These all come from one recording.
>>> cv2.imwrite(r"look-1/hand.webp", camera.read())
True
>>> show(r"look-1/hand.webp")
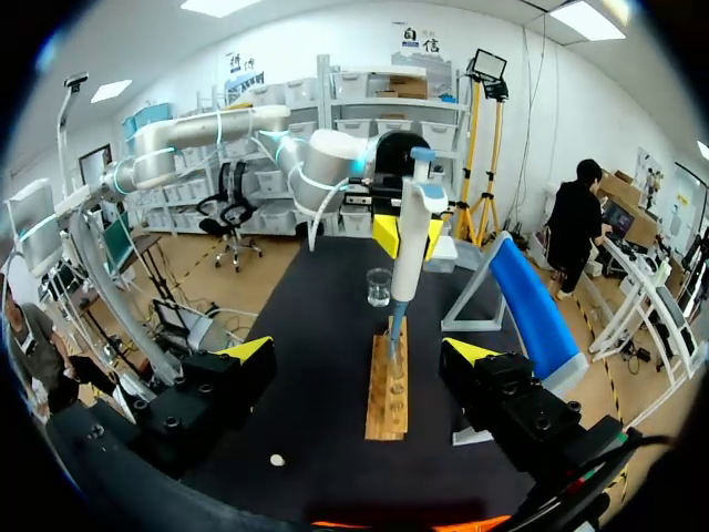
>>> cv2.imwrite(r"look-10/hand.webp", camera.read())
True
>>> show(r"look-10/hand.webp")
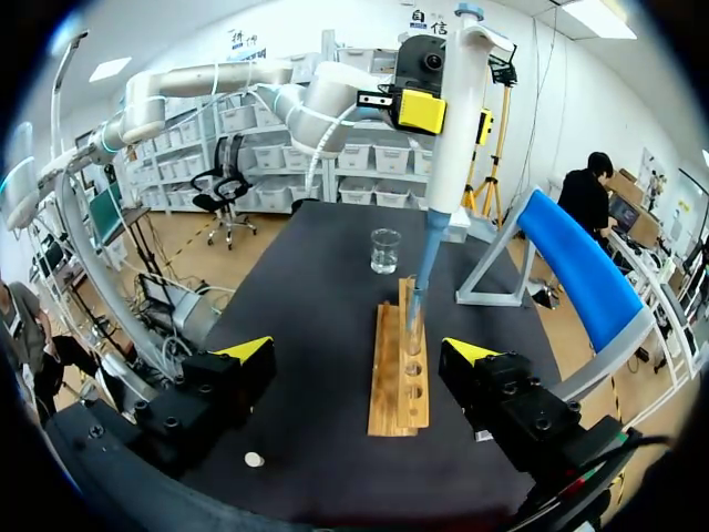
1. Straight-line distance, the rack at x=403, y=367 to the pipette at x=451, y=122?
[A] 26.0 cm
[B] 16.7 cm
A
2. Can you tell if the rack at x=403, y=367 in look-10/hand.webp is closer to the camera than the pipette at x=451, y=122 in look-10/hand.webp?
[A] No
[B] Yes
A
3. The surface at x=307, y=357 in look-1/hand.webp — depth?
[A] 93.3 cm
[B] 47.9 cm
B
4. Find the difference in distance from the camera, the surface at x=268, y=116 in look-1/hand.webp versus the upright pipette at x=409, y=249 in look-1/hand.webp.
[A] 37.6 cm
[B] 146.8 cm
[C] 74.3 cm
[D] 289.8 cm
A
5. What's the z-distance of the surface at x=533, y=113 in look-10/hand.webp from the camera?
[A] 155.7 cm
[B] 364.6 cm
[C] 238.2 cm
A
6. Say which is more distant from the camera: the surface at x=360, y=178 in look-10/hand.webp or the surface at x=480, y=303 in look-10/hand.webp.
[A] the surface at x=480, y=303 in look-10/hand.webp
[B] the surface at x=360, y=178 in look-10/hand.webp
B
